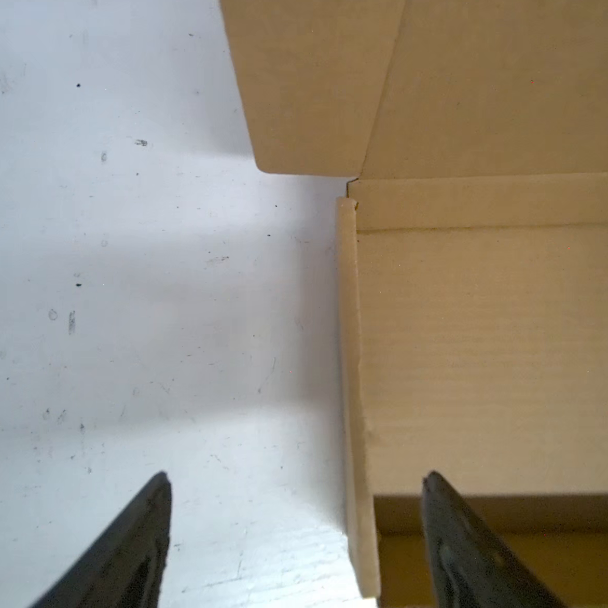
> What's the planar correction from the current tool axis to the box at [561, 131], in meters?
right 0.106 m, then up 0.078 m
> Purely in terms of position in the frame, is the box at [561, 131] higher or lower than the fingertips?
higher
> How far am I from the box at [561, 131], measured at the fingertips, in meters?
0.158 m
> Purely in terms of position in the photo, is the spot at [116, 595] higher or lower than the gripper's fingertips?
lower
